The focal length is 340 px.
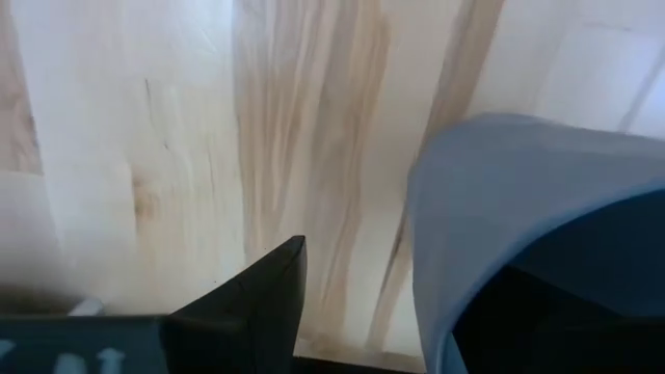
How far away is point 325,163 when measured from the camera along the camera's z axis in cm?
15.8

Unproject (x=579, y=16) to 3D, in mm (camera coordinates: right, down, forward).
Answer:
(96, -69, 131)

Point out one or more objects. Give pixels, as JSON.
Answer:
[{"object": "blue mug", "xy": [540, 197]}]

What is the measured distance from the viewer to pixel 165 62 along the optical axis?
14.2 centimetres

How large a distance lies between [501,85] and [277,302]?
0.419 ft

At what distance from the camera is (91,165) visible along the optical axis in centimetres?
16.1

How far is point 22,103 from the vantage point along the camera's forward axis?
0.150 meters

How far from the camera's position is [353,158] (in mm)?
156

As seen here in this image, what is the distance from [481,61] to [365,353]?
0.173 meters

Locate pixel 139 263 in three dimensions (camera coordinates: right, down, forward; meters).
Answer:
(-0.107, 0.040, 0.183)

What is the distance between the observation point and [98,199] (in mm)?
168

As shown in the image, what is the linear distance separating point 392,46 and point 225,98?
7.4 centimetres

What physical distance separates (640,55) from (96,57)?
22.6 cm

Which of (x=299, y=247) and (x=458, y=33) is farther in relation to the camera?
(x=458, y=33)

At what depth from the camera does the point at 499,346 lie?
68 millimetres

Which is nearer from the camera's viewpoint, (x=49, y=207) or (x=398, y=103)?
(x=398, y=103)

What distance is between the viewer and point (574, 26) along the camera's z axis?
0.132 metres
